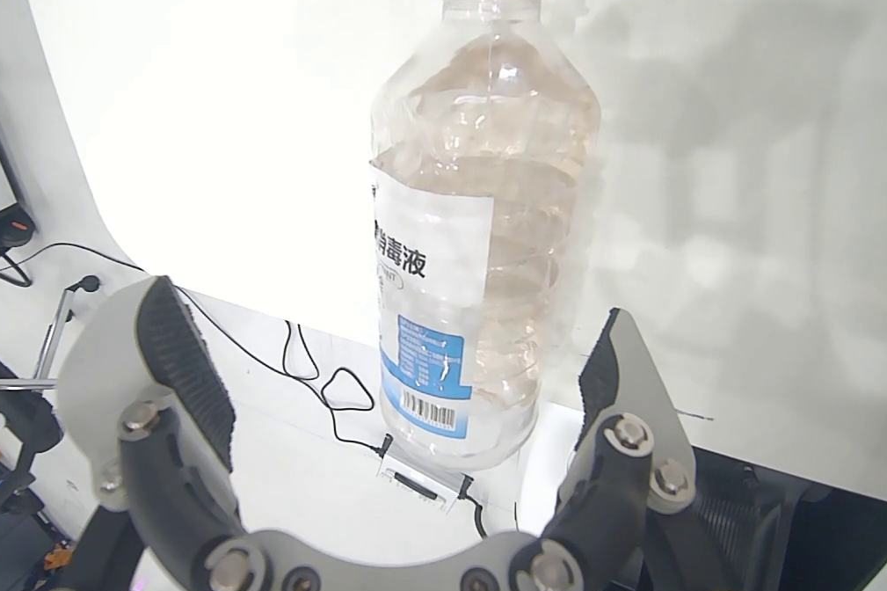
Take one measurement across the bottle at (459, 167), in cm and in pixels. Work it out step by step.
Actual size ≈ 5.5 cm
Edge pixels: (373, 149), (575, 192)
Size in pixels = √((575 − 373)² + (192 − 149)²) = 207 px
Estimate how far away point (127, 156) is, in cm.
24.6
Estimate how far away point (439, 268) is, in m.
0.110
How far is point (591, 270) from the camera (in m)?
0.165
